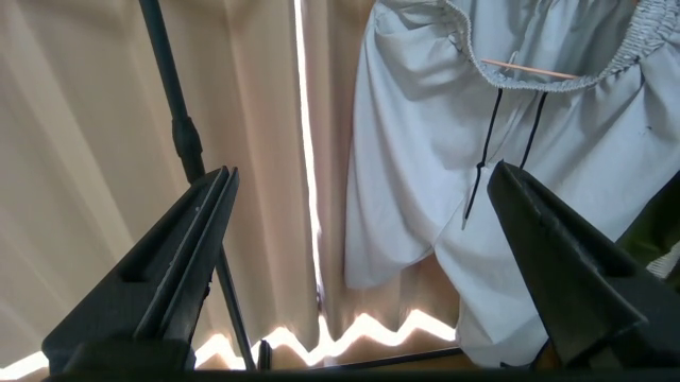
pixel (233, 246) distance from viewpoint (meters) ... 0.885
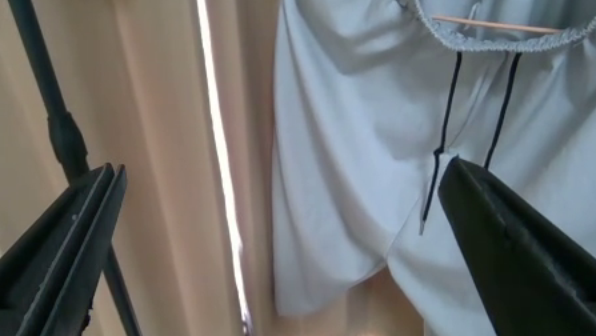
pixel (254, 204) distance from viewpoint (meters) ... 0.782
